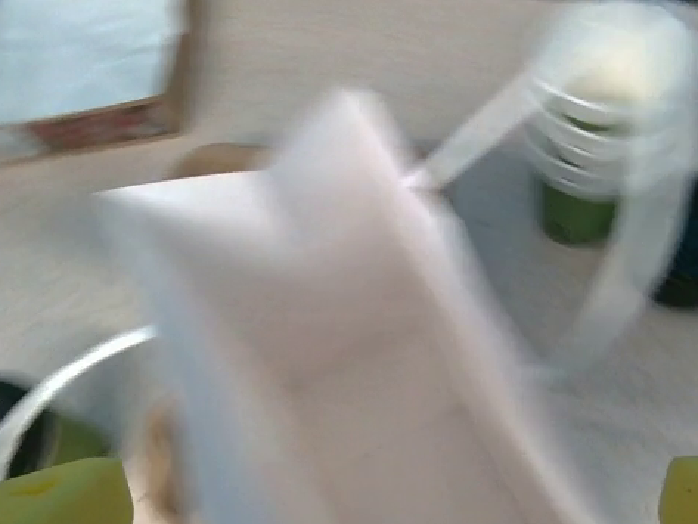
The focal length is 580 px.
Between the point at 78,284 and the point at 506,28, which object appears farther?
the point at 506,28

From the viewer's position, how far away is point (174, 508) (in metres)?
0.390

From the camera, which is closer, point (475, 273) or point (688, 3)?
point (475, 273)

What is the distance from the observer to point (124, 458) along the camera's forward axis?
1.486 feet

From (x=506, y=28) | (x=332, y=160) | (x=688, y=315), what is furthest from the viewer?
(x=506, y=28)

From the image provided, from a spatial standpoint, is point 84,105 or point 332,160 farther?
point 84,105

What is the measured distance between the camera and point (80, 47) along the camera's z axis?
65.6cm

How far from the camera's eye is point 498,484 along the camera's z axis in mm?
368

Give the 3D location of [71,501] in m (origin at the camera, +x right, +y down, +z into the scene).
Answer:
(-0.038, 0.033, 0.080)

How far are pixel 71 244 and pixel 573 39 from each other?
18.74 inches

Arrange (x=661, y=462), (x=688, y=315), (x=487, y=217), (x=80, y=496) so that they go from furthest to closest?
(x=487, y=217), (x=688, y=315), (x=661, y=462), (x=80, y=496)

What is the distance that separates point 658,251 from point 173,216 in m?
0.327

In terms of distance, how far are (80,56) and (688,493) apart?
71.2cm

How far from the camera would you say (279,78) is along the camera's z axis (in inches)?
24.21

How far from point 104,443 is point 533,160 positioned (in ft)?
1.253

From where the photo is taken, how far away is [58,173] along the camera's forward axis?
2.025 feet

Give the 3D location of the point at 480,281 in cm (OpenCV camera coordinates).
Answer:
(10.5, 1.5, 45.8)

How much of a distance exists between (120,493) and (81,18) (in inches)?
28.04

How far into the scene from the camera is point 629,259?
0.399m

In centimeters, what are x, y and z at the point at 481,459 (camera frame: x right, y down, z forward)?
(8.9, 13.2, 37.7)

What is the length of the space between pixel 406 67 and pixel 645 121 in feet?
1.066

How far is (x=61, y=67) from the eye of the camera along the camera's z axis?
2.124 ft

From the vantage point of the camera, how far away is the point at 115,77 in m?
0.622
